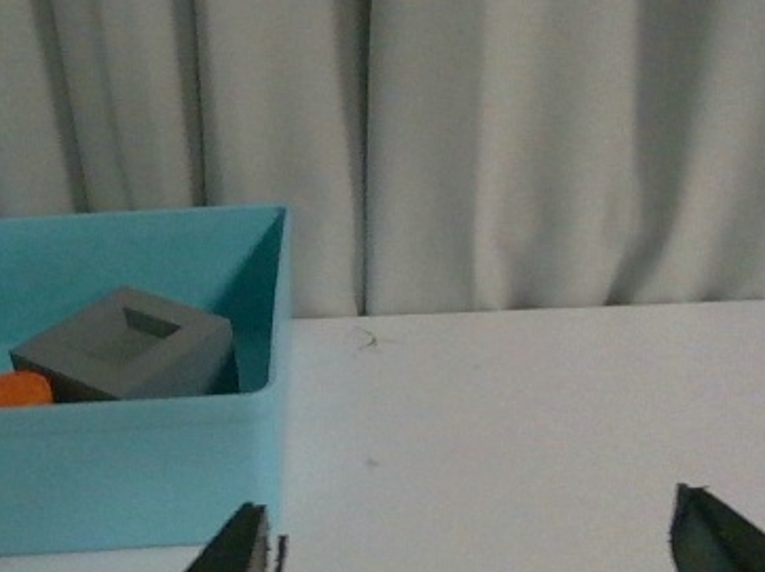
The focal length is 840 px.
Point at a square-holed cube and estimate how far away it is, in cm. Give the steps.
Location: (138, 342)
Opposite edges: (17, 347), (230, 339)
Span in the image = sqrt((230 - 17)^2 + (347 - 339)^2) = 213 px
True span ≈ 11.9 cm
Distance = focal length * true span / span in the image = 840 * 11.9 / 213 = 46.9 cm
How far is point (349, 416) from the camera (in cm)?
54.6
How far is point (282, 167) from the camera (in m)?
0.584
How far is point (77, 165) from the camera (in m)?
0.591
